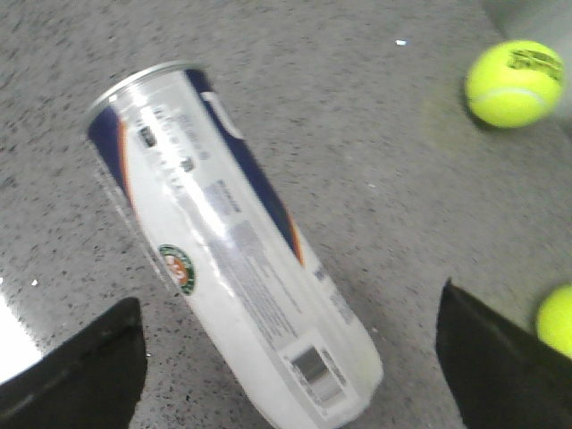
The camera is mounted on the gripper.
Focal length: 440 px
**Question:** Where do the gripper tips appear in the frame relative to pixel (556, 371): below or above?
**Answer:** above

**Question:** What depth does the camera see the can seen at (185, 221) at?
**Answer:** around 209 mm

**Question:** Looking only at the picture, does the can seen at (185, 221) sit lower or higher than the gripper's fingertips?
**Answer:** higher

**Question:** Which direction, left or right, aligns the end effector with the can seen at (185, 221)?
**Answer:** left

